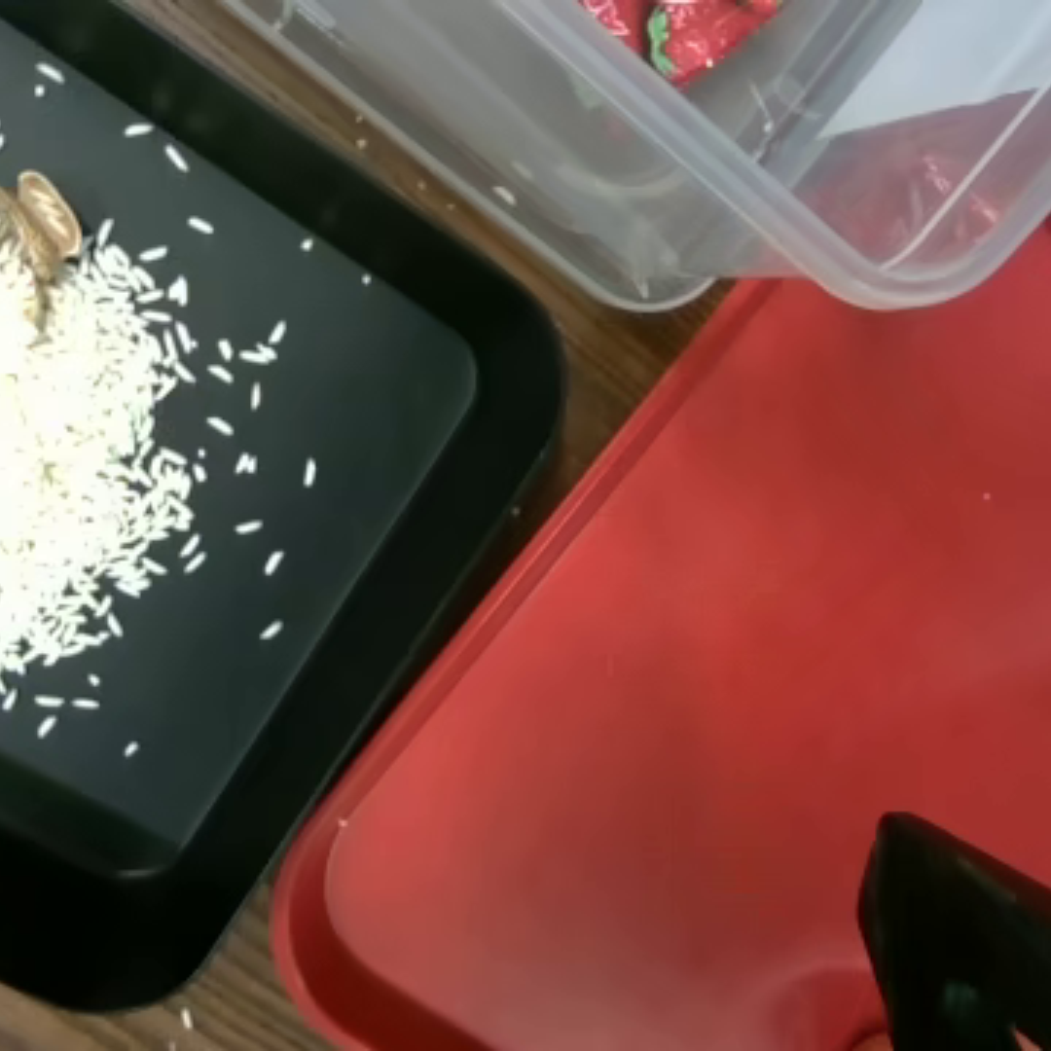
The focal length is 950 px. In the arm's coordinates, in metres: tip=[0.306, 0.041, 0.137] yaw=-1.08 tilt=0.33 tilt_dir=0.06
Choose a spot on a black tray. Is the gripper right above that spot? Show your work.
Black tray: at (121, 848)
Where the gripper would land: (326, 572)
Offset right in the picture ~ -0.053 m
Offset up in the picture ~ -0.072 m
Picture right, in the arm's axes = (cos(yaw), sin(yaw)) = (cos(-1.08), sin(-1.08)) = (0.471, -0.882)
Picture up, in the arm's axes = (-sin(yaw), cos(yaw)) = (0.882, 0.471)
Move = offset right * picture right + offset up * picture up = -0.053 * (0.471, -0.882) + (-0.072) * (0.882, 0.471) = (-0.088, 0.013) m
New position = tip + move = (0.306, 0.041) + (-0.088, 0.013) = (0.218, 0.054) m
Length of the move = sqrt((-0.088)**2 + 0.013**2) = 0.089 m
Lined up (within 0.02 m)? 0.089 >= 0.02, so no
